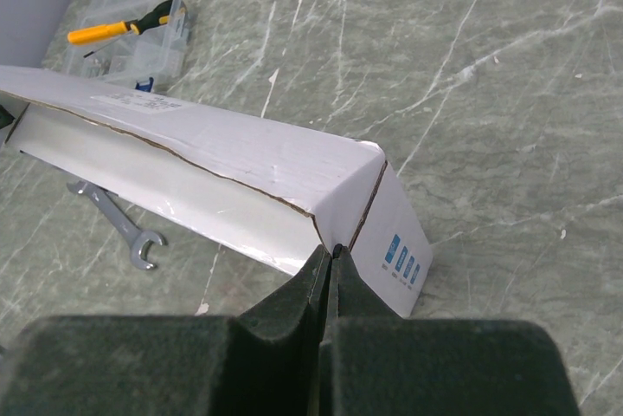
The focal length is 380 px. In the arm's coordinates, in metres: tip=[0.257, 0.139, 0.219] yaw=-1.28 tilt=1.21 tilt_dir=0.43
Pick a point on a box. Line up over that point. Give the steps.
Box: pixel (279, 188)
Spot straight below the gripper: (414, 292)
Offset right in the image ≈ -0.010 m
Offset up in the image ≈ 0.021 m
Image right, in the arm's axes = (cos(yaw), sin(yaw)) = (cos(-1.28), sin(-1.28)) = (0.287, -0.958)
Image up, in the arm's axes = (-sin(yaw), cos(yaw)) = (0.958, 0.287)
Move = offset right × image right + offset up × image up = -0.010 × (0.287, -0.958) + 0.021 × (0.958, 0.287) = (0.017, 0.016) m
Target = tip + move = (0.257, 0.139) + (0.017, 0.016) = (0.274, 0.155) m
Length of the move = √(0.017² + 0.016²) = 0.023 m
Already lined up (within 0.02 m)? 0.023 ≥ 0.02, so no
